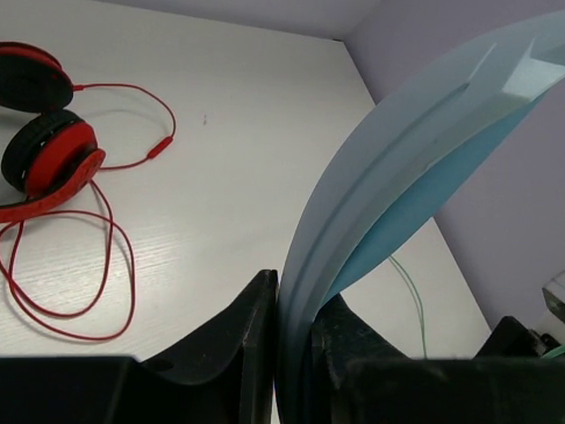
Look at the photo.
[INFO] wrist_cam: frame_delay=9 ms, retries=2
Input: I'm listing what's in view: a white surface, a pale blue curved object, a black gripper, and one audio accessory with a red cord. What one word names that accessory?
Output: Headphones
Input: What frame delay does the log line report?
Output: The log line reports a frame delay of 9 ms.
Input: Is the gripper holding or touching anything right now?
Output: Yes, it appears to be holding a curved, pale blue, glossy object between its black fingers.
Input: Which object, the red-and-black headphones at (35, 137) or the point at (238, 120), has more distance to the camera? Answer in JSON.
Output: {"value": "point at (238, 120)"}
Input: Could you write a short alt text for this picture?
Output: A robot gripper's view of a pale tabletop with red and black headphones and a curved, pale blue object close to the camera.
